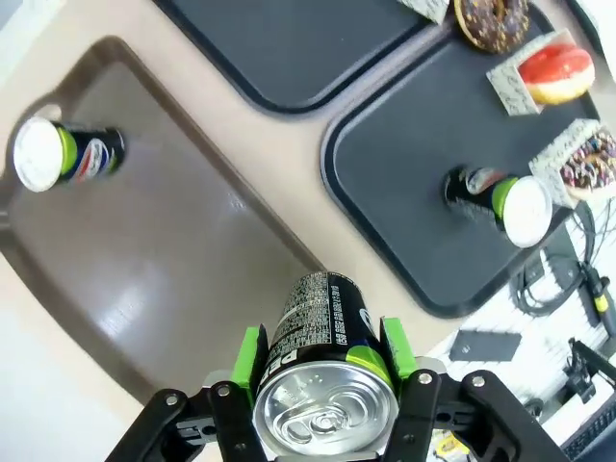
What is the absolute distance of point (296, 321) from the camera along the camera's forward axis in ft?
0.448

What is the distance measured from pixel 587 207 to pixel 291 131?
58.8 cm

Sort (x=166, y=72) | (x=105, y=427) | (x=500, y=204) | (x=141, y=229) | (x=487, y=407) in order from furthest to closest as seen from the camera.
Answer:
(x=105, y=427), (x=141, y=229), (x=166, y=72), (x=500, y=204), (x=487, y=407)

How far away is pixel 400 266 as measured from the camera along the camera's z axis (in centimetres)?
35.9

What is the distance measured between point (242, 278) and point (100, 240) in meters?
0.163

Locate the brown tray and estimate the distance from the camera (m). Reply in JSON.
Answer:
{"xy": [193, 250], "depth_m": 0.342}

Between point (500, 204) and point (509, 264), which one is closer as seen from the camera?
point (500, 204)

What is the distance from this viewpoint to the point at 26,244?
329 mm

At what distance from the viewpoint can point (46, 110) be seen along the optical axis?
28.4 centimetres

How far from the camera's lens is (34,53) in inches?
10.65

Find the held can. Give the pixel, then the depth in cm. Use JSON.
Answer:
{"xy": [327, 370], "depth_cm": 10.2}

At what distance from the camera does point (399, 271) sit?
0.355 m

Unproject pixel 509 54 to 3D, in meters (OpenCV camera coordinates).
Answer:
(0.223, -0.201, 0.304)

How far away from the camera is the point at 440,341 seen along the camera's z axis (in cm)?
39.1

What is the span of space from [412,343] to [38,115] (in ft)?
1.653

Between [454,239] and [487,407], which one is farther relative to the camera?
[454,239]

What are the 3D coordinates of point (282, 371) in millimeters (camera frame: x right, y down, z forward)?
(-8, 43, 106)

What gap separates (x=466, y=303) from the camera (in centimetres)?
37.8

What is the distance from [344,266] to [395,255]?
55mm
